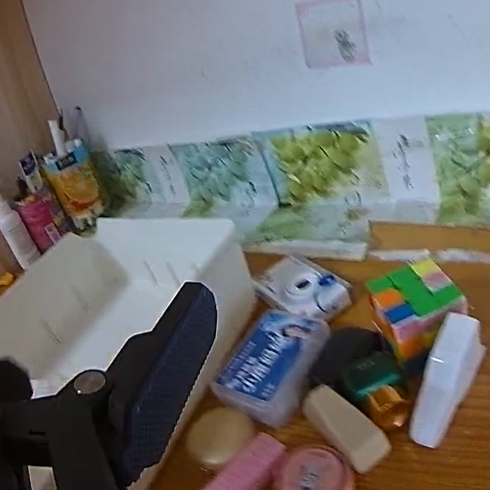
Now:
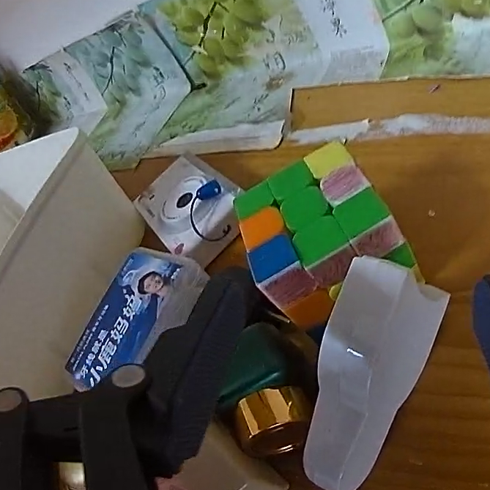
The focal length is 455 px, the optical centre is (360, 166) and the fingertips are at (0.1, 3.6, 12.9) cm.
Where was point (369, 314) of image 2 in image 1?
[458, 340]
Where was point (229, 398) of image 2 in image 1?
[366, 390]
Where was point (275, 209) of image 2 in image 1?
[395, 289]
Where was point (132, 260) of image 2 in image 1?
[270, 316]
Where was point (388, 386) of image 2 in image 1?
[458, 388]
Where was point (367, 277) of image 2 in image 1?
[459, 322]
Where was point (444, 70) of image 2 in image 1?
[479, 222]
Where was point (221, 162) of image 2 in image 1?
[324, 264]
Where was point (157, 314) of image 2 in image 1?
[302, 349]
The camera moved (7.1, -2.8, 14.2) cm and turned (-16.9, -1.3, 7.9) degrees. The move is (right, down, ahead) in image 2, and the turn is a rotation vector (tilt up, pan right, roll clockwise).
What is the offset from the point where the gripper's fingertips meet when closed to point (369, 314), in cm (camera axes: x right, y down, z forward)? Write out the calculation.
In image 1: (458, 340)
Lens distortion: too large to triangulate
Depth ~ 13.0 cm
Right of the camera ~ 0.3 cm
Down from the camera ~ 4.4 cm
From the fingertips = (right, down, depth) - fingertips = (0.3, 4.4, 13.0) - (0.1, 3.6, 12.9) = (0.2, 0.8, 0.1) cm
Would closing now pinch that exact spot? yes
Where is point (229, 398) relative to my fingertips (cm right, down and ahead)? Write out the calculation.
In image 1: (366, 390)
Lens distortion: too large to triangulate
Depth ~ 14.4 cm
Right of the camera ~ -4.7 cm
Down from the camera ~ 8.3 cm
From the fingertips = (right, down, depth) - fingertips = (-4.7, 8.3, 14.4) - (0.1, 3.6, 12.9) = (-4.8, 4.7, 1.5) cm
Would closing now pinch that exact spot? no
